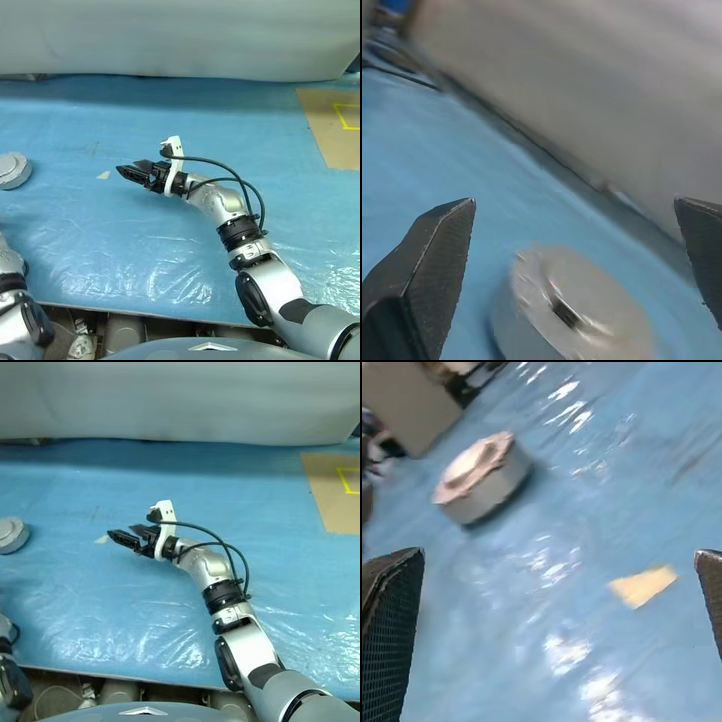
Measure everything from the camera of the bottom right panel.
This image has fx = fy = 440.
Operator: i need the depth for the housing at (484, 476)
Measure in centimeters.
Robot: 35.5
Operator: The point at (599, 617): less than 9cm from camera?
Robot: No.
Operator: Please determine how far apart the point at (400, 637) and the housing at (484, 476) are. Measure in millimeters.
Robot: 283
